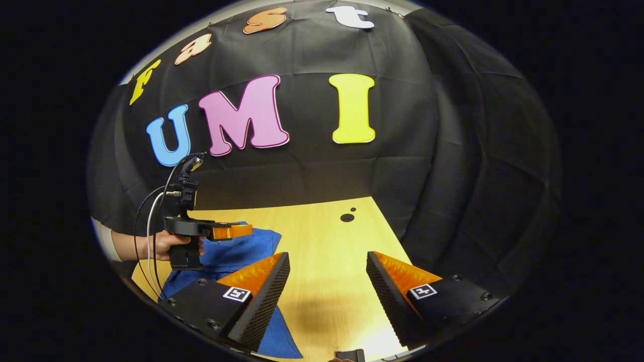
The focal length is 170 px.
Is the blue garment seen at [241, 252] more distant from the camera than 1000mm?
[A] Yes [B] No
B
The wooden table seen at [322, 241]: less than 700mm from camera?
[A] No [B] Yes
B
The spot at pixel [336, 107] vs the spot at pixel [291, 283], which is nearer the lens?
[A] the spot at pixel [291, 283] [B] the spot at pixel [336, 107]
A
Who's closer to the camera, the spot at pixel [387, 170] or the spot at pixel [393, 246]?
[A] the spot at pixel [393, 246] [B] the spot at pixel [387, 170]
A
